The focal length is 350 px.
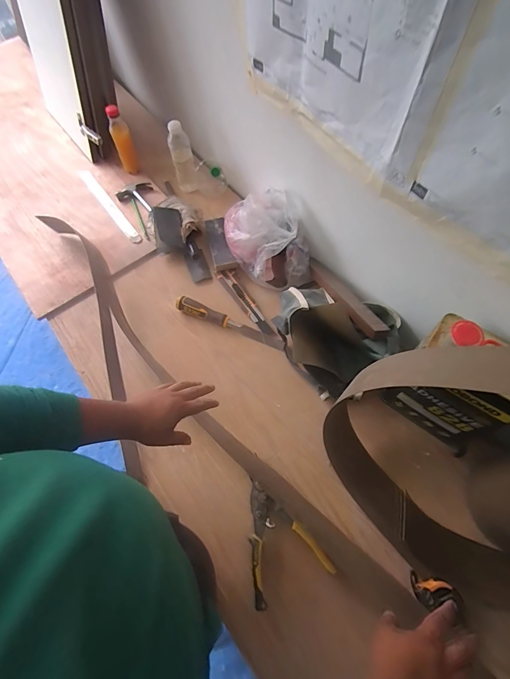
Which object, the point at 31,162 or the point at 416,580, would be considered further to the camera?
the point at 31,162

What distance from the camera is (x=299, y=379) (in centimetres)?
75.0

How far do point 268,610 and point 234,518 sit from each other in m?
0.15

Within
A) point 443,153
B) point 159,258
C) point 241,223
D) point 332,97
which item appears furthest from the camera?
point 159,258

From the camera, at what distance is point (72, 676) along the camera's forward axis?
17.1cm

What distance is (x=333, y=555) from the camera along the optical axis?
59.0cm

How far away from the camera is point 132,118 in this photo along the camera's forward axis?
1206 millimetres

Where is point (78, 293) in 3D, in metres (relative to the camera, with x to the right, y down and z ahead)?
(-0.444, -0.116, 0.881)

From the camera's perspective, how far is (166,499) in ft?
2.25

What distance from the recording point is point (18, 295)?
164.4cm

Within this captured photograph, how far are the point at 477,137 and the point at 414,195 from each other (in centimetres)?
10.2

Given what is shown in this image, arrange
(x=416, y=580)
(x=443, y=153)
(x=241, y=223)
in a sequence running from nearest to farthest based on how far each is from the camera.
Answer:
1. (x=443, y=153)
2. (x=416, y=580)
3. (x=241, y=223)

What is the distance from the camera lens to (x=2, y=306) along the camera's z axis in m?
1.63

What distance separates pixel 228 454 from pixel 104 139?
0.97 metres

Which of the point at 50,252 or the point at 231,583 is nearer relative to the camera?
the point at 231,583

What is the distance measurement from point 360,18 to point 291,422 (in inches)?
24.54

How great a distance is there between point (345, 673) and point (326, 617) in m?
0.07

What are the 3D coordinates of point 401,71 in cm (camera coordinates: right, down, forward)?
(16.4, -30.0, 39.1)

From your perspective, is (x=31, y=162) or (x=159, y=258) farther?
(x=31, y=162)

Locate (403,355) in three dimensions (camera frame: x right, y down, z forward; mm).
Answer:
(221, 24, 518)

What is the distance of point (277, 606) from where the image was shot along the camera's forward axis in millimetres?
594

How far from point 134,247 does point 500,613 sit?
3.502 feet

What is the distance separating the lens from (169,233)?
0.89 metres
